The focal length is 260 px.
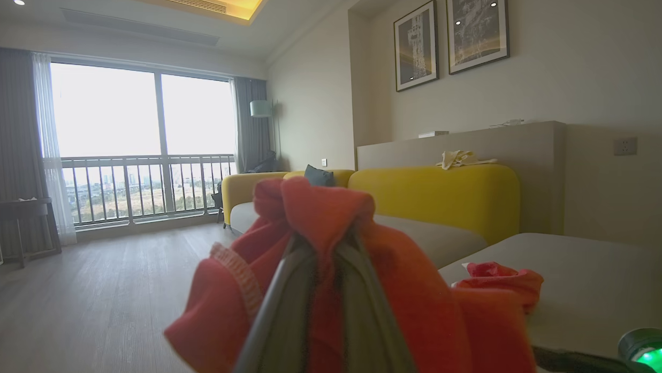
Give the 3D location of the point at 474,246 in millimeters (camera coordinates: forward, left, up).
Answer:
(1141, -630, -265)

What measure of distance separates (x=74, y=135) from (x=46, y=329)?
2.403 m

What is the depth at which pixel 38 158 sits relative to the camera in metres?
2.319

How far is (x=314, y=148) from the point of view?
2.876 m

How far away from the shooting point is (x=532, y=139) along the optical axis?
1283mm

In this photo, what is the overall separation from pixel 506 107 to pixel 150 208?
145.56 inches

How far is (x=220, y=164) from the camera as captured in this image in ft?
11.657

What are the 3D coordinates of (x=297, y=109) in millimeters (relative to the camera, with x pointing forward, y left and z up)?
(3104, 399, 923)

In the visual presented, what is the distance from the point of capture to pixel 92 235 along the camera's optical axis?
2.726 metres

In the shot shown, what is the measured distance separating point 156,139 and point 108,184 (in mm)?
711

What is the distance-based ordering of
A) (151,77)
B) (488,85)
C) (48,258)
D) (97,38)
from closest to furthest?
(488,85) < (48,258) < (97,38) < (151,77)

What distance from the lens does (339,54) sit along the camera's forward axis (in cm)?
245.1

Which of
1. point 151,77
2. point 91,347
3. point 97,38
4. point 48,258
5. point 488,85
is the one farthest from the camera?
point 151,77

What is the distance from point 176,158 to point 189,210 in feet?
2.221

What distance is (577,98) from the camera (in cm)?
132.9

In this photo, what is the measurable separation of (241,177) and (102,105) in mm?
1801

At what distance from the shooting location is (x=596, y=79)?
125.7 centimetres

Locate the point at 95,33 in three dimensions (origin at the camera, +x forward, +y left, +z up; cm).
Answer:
(255.8, 244.3, 158.5)

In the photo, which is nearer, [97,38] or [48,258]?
[48,258]

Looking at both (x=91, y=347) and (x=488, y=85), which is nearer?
(x=91, y=347)

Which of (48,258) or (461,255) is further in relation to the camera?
(48,258)

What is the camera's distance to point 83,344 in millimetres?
1066

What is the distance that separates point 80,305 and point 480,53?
286.7 centimetres
